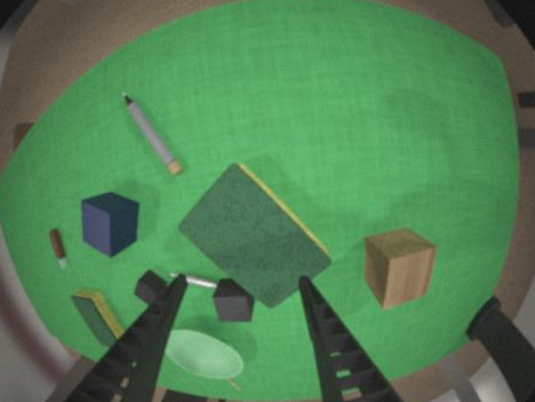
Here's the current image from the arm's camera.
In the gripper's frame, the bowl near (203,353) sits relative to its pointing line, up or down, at 14.5 centimetres down.
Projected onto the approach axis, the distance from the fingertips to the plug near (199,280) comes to 3.3 centimetres.
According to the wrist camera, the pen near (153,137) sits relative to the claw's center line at 8.7 centimetres up.
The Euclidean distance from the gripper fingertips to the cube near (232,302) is 3.4 centimetres.
